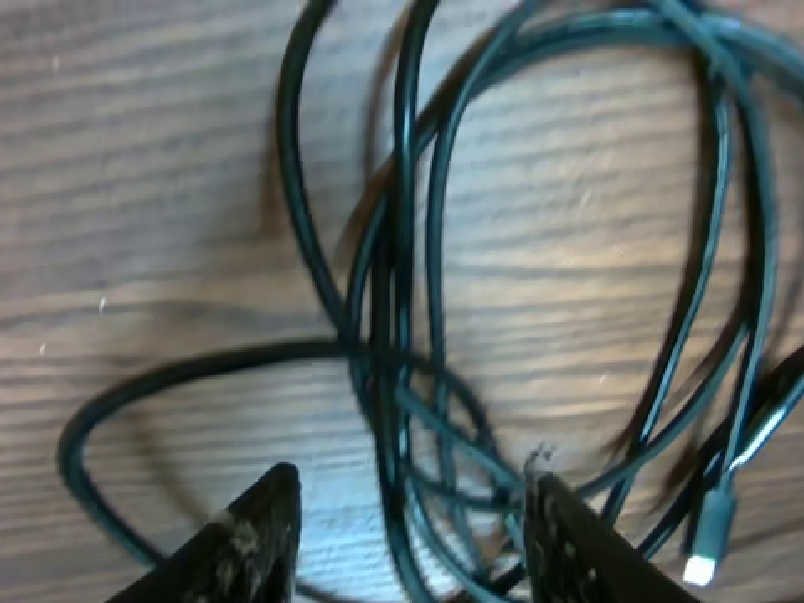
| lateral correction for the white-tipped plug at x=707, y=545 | Right by 95 mm |
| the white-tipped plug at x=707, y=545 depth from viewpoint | 176 mm |
